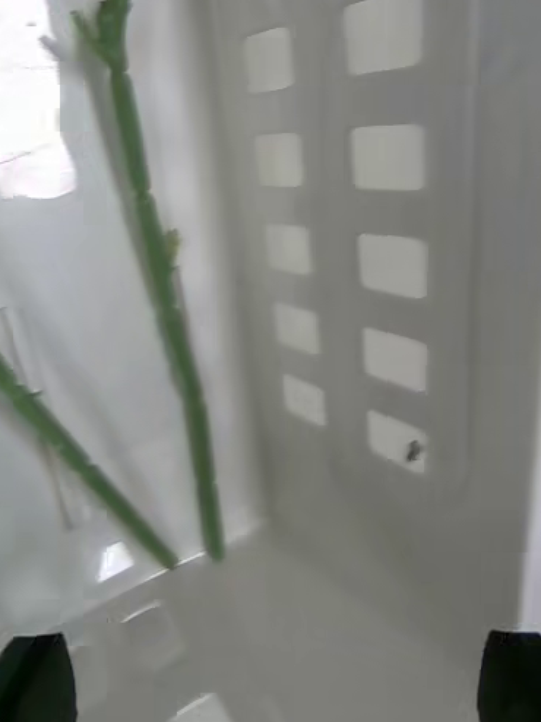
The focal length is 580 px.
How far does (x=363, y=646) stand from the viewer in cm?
17.3

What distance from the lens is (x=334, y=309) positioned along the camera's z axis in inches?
6.25

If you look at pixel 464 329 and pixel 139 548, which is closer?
pixel 464 329

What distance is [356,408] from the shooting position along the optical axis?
165mm

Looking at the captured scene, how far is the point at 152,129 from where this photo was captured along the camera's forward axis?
160mm

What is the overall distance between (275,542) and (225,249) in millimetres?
108

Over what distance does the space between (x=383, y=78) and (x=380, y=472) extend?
0.336 ft

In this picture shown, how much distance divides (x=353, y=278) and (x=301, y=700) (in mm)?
118

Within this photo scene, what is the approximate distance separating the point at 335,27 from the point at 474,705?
0.574 ft

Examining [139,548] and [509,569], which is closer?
[509,569]

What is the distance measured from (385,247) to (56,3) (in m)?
0.10

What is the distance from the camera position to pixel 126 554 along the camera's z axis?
0.19 metres

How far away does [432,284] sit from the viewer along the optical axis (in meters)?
0.13

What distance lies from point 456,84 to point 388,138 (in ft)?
0.06

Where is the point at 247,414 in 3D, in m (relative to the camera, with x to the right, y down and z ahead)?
(-0.008, 0.019, 0.203)

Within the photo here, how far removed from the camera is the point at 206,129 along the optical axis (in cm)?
16.8

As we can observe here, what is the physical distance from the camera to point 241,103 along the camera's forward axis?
0.525 feet

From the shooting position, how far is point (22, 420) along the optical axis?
160 millimetres

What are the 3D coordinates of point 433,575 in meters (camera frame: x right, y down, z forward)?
(0.046, 0.061, 0.162)

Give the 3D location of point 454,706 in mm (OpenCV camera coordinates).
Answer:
(50, 94, 154)
